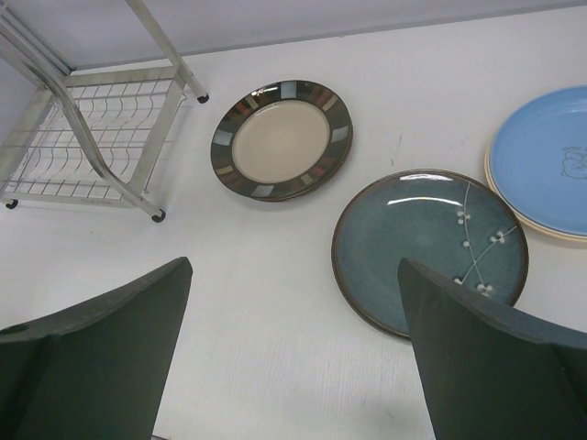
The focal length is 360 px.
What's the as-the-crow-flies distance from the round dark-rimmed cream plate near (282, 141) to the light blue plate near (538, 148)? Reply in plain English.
The distance is about 0.351 m.
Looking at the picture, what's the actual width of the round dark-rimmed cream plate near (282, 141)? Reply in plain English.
Just about 0.222 m.
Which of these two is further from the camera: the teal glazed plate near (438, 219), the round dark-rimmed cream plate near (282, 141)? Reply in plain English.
The round dark-rimmed cream plate is the more distant one.
